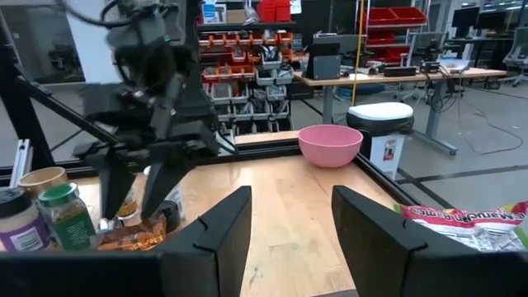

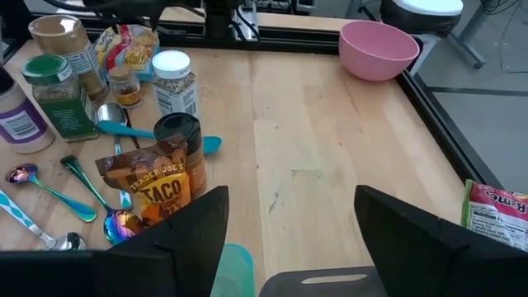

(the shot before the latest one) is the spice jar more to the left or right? left
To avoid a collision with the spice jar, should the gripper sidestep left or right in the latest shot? right
